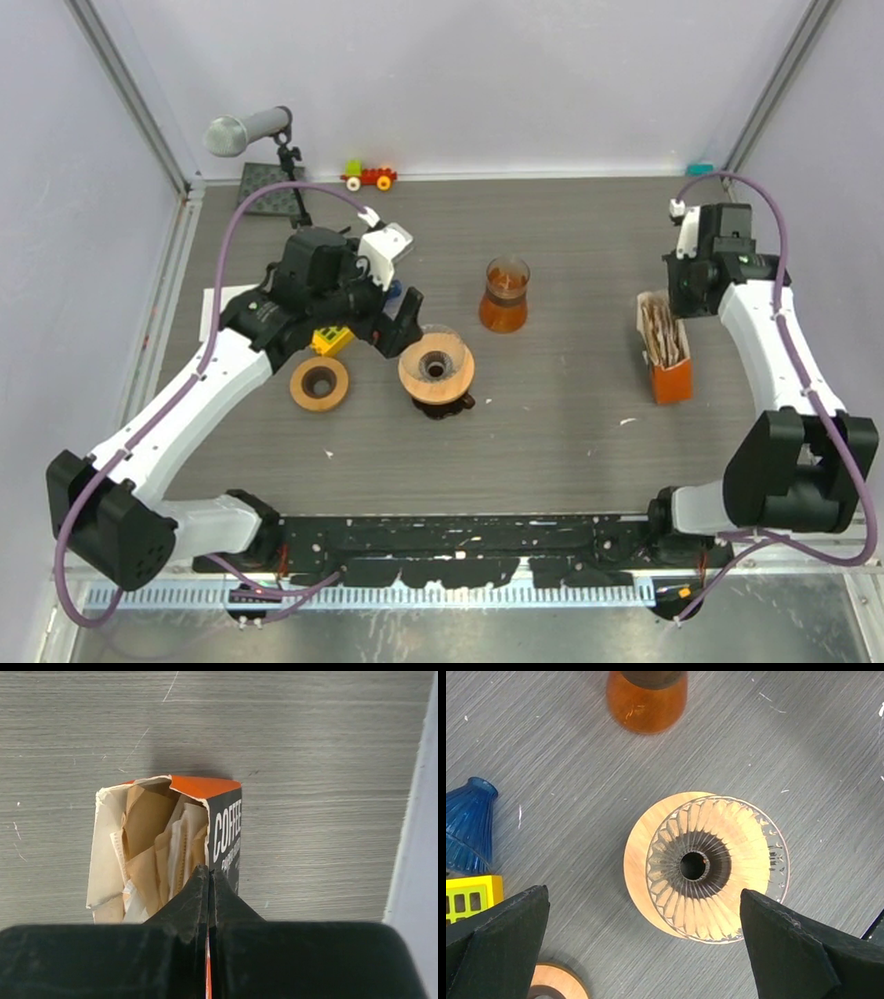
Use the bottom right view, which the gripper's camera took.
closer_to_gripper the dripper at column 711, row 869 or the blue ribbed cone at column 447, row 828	The dripper.
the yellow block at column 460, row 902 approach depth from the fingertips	81 millimeters.
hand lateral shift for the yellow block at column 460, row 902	Left by 175 millimeters.
